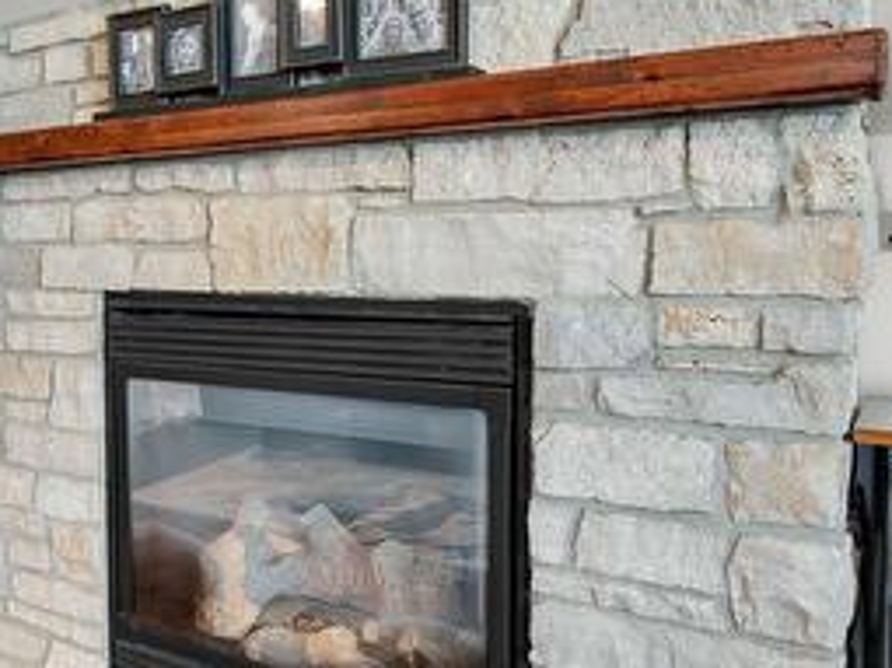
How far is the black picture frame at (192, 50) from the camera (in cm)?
195.8
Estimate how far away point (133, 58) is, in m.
2.083
